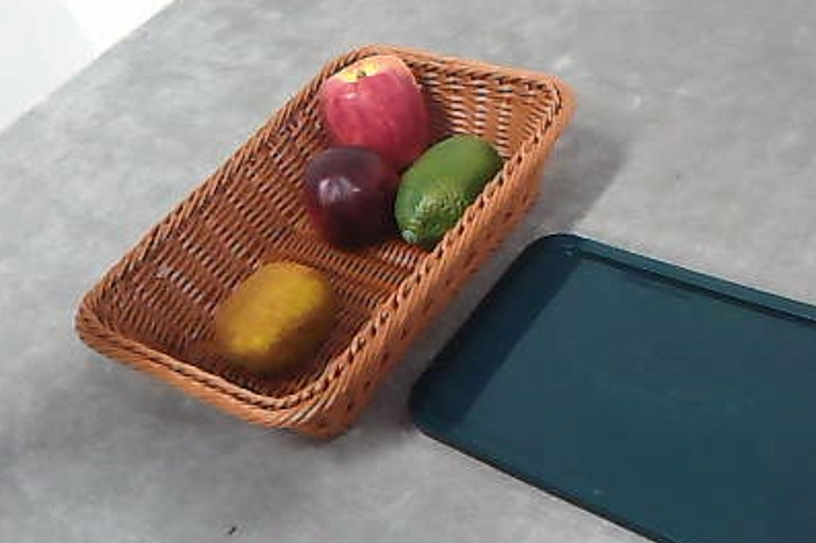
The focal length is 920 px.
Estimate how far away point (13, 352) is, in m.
0.62
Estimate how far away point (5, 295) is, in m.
0.66
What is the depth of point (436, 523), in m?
0.47
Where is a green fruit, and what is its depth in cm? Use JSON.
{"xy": [444, 179], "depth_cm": 54.4}
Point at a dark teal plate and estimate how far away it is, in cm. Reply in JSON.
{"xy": [777, 437], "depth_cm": 45.8}
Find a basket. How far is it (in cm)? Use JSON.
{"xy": [146, 317], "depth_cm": 55.9}
